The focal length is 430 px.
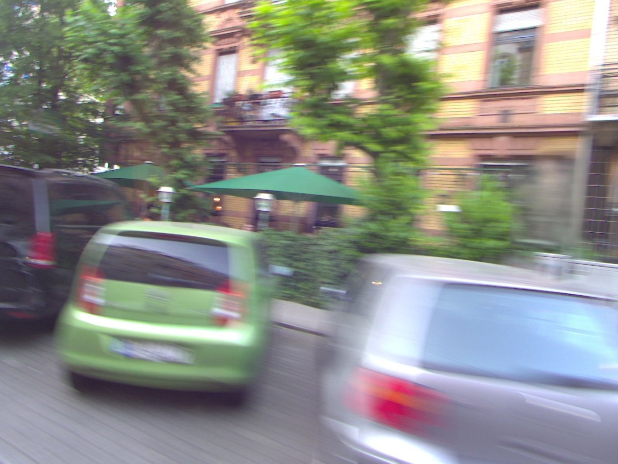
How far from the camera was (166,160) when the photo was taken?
1245cm

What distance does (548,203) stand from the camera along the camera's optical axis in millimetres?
10285

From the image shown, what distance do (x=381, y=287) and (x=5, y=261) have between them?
3935 millimetres

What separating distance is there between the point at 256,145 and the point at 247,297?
11.9 meters

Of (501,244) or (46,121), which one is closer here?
(501,244)

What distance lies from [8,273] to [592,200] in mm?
10905

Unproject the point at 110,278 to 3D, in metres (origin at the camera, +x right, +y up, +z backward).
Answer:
(-1.60, -0.36, -3.46)

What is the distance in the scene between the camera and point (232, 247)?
359 cm

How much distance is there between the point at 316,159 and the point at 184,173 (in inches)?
159

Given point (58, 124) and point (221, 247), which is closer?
point (221, 247)

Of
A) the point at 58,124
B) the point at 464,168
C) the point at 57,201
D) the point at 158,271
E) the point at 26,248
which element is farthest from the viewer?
the point at 58,124

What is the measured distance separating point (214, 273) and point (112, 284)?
799 mm

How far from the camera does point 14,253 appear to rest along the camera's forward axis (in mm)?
4342

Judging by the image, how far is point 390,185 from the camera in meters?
7.86

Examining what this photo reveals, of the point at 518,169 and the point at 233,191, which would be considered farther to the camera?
the point at 233,191

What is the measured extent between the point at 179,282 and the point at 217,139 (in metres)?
10.0

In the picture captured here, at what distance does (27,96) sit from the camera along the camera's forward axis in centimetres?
1232

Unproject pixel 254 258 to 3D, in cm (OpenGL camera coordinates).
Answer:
(-50, -24, -397)

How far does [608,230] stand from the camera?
9569mm

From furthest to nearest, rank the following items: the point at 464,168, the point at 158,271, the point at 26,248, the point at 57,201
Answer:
the point at 464,168 > the point at 57,201 > the point at 26,248 > the point at 158,271

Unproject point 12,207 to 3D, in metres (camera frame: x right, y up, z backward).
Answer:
(-3.06, 0.24, -4.43)

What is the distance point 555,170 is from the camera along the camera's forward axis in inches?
406

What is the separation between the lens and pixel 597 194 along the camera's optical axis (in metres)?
9.77
